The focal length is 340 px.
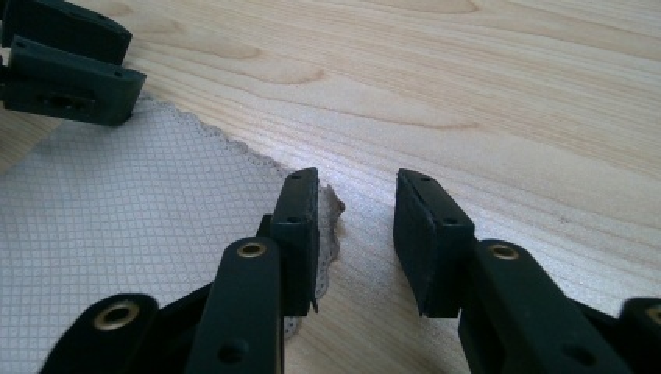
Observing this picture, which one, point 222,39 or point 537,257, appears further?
point 222,39

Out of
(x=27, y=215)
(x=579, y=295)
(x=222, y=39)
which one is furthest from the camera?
(x=222, y=39)

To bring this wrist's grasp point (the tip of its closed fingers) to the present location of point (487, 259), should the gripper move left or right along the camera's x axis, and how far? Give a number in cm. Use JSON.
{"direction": "right", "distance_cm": 2.1}

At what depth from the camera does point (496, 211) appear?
0.11 metres

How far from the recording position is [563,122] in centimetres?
12.2

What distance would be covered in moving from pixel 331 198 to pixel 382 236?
0.070ft

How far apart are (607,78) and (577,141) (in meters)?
0.03

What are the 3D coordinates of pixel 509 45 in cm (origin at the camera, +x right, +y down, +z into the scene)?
(7.5, -5.9, 14.0)

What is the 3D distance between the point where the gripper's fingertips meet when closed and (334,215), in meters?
0.008

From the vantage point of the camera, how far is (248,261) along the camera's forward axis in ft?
0.21

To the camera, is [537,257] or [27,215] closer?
[537,257]

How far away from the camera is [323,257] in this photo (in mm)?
108

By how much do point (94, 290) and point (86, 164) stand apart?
0.05 metres

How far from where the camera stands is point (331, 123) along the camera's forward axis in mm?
132

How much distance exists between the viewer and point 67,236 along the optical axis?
123mm

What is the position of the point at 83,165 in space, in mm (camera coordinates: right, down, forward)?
(-99, -8, 136)

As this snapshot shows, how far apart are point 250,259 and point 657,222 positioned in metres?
0.12

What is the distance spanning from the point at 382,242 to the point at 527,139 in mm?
65

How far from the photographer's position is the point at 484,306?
61mm

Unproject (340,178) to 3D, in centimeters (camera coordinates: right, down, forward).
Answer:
(0.4, -0.3, 12.1)

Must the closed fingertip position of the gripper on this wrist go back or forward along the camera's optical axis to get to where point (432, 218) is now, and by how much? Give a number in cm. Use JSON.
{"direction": "back", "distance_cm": 4.1}

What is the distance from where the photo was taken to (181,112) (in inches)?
5.61

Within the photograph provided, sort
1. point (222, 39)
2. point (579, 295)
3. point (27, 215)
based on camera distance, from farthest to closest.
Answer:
point (222, 39)
point (27, 215)
point (579, 295)

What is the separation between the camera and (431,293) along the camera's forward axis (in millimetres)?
73

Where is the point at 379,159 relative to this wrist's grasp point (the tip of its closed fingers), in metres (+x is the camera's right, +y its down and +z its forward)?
(0.009, -0.016, 0.011)

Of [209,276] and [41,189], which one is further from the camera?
[41,189]

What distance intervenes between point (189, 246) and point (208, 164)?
0.106ft
